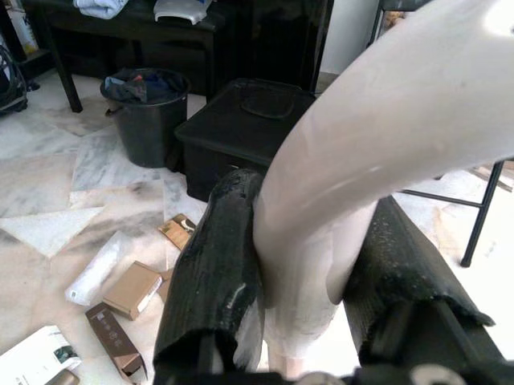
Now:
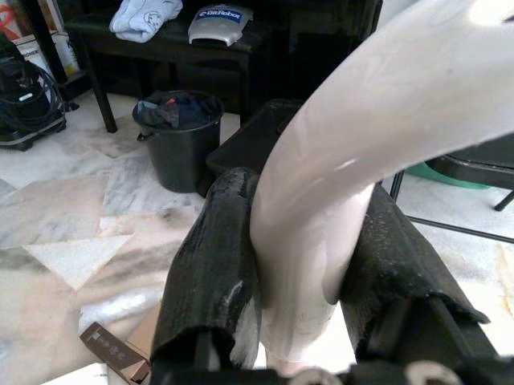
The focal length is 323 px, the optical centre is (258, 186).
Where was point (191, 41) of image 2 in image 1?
[157, 18]
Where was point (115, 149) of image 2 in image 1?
[81, 128]
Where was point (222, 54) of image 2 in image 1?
[187, 33]
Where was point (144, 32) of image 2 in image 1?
[109, 8]
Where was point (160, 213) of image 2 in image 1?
[130, 187]
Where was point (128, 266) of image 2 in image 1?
[101, 235]
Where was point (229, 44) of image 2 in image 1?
[194, 23]
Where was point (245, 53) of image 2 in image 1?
[209, 32]
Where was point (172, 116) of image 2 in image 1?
[140, 91]
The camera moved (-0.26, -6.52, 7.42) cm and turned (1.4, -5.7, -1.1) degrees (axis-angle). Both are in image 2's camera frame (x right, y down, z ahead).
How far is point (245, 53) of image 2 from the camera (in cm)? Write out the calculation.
In image 1: (209, 32)
Lens distortion: small
With the camera's turn undone = (209, 32) rotated by (-1.4, 5.7, 1.1) degrees = (245, 42)
Disparity in y = 42 - 53 = -11 px
Pixels from centre = 42 - 186 = -144 px
Depth = (focal length * move down - pixels from centre * move ahead) / disparity = (323 * (-6.52) - (-144) * 7.42) / (-11) = (-2105.96 - (-1068.48)) / (-11) = -1037.48 / (-11) = 94.3 cm
